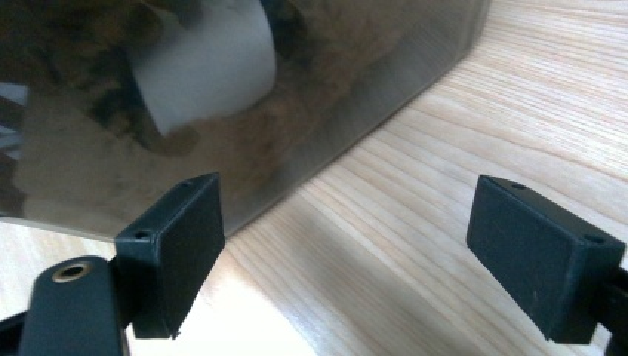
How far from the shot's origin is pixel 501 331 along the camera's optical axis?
0.107 m

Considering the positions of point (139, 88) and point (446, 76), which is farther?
point (446, 76)

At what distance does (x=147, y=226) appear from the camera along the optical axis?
67 mm

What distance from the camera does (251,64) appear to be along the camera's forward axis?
102 mm

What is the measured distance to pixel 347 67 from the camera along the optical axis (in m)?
0.124

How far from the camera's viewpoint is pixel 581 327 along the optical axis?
66mm

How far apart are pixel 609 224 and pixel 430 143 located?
0.069m

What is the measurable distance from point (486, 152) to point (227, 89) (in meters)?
0.107

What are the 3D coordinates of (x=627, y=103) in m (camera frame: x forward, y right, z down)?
(0.127, 0.125, -0.030)

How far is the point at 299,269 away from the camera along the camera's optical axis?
13.6cm

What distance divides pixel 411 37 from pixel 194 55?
0.086 meters

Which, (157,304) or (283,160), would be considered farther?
(283,160)

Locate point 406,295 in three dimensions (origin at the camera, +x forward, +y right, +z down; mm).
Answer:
(120, 35, 44)

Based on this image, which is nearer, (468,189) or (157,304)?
(157,304)

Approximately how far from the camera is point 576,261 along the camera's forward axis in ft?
0.205

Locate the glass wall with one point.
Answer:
(296, 134)

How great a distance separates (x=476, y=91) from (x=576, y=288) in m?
0.110

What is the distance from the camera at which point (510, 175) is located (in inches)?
5.05
